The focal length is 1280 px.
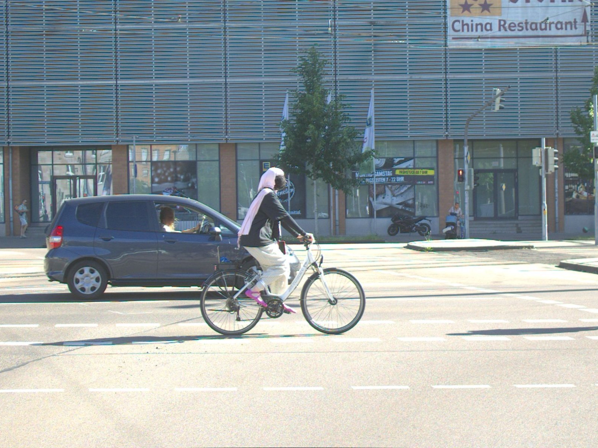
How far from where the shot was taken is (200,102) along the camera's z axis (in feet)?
205

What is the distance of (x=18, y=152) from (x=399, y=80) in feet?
62.7

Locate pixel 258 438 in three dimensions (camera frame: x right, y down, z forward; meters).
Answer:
(-0.27, 1.38, 8.31)

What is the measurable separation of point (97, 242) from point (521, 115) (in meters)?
46.2

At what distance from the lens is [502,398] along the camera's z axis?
9991 mm

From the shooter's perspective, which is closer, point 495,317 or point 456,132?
point 495,317

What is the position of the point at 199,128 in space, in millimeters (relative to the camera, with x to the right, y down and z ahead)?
(-4893, -4638, 62625)

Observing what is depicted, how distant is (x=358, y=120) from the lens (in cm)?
6246

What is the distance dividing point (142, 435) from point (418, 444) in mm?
1778

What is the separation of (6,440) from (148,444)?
92cm

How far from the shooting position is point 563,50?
62041 mm

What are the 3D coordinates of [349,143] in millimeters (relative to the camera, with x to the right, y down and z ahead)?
(2099, -3348, 53329)

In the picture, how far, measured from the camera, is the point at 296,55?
6242cm

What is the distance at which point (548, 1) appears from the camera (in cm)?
6190

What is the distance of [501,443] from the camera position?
831cm

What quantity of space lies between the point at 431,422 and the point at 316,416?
83cm

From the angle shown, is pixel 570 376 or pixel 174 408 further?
pixel 570 376

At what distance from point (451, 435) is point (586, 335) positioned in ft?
19.9

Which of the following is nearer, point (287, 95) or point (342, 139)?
point (342, 139)

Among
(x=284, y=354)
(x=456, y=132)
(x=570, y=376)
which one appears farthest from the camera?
(x=456, y=132)

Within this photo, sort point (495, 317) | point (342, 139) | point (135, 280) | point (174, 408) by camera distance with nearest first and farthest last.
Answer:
point (174, 408) → point (495, 317) → point (135, 280) → point (342, 139)

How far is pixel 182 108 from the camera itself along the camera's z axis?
206 feet

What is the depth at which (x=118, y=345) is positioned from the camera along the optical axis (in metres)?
13.0
